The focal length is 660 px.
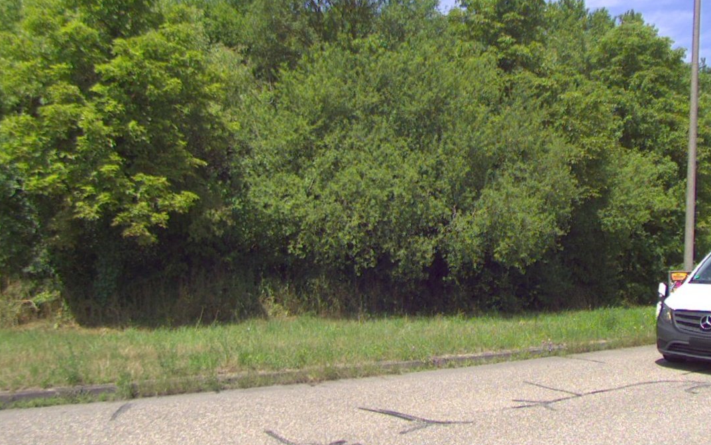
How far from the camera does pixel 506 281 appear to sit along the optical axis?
59.7 feet

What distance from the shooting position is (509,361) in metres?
9.37

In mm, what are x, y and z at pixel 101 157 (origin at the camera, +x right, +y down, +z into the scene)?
(-4475, -1090, 11821)

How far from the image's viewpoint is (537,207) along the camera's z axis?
44.2 feet

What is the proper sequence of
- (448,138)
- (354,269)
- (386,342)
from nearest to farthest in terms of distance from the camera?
(386,342) < (448,138) < (354,269)

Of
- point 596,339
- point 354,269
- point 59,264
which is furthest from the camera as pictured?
point 354,269

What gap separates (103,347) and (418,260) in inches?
298

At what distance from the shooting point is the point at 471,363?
361 inches

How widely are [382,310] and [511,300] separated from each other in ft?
13.0

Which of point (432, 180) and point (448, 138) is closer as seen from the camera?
point (448, 138)

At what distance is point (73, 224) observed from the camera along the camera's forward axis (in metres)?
13.9

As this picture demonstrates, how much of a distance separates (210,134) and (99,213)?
542 cm

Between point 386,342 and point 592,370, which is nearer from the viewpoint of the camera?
point 592,370

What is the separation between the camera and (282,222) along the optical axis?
602 inches

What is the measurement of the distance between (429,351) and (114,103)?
22.1 feet

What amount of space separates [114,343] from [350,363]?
344 centimetres

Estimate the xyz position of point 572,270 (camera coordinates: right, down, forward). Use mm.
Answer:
(6452, 1388, 19361)

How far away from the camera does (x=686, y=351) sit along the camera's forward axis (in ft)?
29.8

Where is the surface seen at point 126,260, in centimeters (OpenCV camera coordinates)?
(-518, 84, 1505)

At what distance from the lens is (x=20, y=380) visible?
22.3 feet

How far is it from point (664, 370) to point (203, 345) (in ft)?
20.9

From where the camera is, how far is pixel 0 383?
21.8 ft
